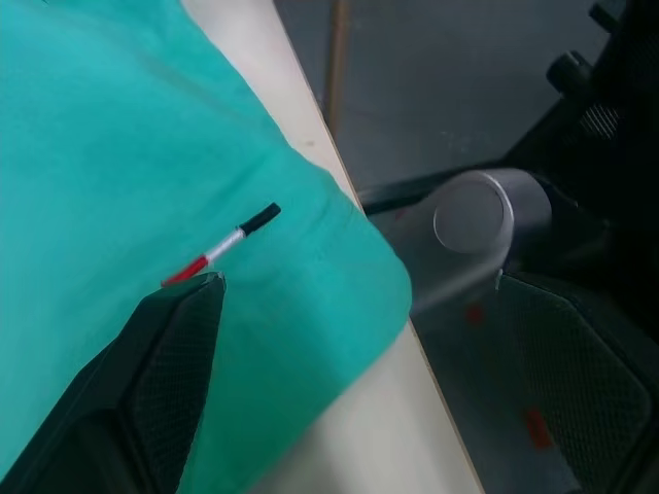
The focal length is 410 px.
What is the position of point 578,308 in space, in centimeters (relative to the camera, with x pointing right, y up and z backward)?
(4.5, -1.1, -7.4)

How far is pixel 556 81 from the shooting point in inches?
18.64

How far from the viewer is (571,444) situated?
75 mm

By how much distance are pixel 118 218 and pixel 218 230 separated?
3.2 cm

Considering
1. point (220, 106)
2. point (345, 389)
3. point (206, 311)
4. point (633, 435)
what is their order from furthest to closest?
point (220, 106) > point (345, 389) > point (206, 311) > point (633, 435)

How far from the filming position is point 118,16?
17.5 cm

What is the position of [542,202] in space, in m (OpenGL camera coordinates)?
(0.171, 0.040, -0.329)

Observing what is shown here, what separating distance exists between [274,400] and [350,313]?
0.111 ft

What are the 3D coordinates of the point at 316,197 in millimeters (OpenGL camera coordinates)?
(-5, 19, -141)

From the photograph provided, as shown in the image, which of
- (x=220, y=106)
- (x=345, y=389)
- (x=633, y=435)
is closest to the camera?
(x=633, y=435)

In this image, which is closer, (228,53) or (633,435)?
(633,435)

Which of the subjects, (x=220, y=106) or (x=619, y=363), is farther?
(x=220, y=106)

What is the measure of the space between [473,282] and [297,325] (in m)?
0.25

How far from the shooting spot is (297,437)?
0.368ft

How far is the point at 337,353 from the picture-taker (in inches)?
4.73

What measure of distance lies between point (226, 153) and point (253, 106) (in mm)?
34

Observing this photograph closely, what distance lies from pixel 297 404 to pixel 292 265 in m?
0.04

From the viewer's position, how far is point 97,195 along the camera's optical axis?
13.1 centimetres

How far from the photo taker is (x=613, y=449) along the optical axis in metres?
0.06

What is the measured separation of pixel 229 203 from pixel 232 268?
25 mm

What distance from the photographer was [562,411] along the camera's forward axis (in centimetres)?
7.8

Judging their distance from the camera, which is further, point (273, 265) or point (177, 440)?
point (273, 265)

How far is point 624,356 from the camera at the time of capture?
2.49 inches
